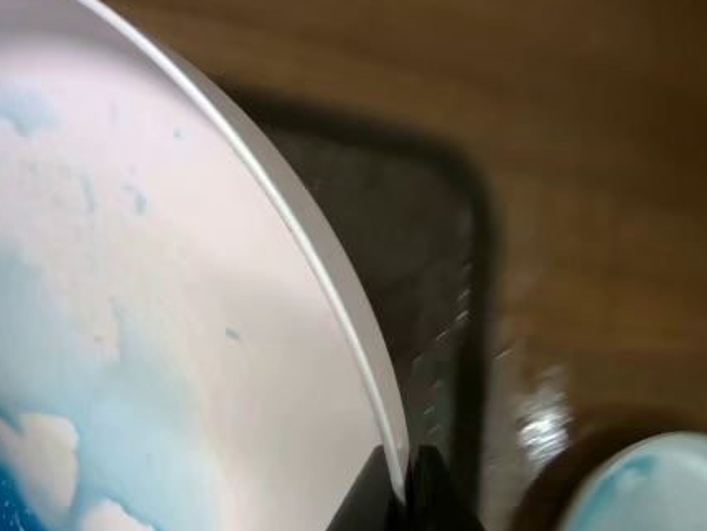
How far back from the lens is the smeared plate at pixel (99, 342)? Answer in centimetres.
Roughly 10.9 centimetres
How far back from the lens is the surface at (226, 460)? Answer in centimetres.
Roughly 10.6 centimetres
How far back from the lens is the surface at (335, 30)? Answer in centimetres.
Roughly 31.0 centimetres
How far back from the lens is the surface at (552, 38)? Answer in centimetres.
Roughly 34.8 centimetres
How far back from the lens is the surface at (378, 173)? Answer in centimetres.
Roughly 29.7 centimetres
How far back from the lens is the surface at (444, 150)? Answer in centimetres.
Roughly 31.1 centimetres
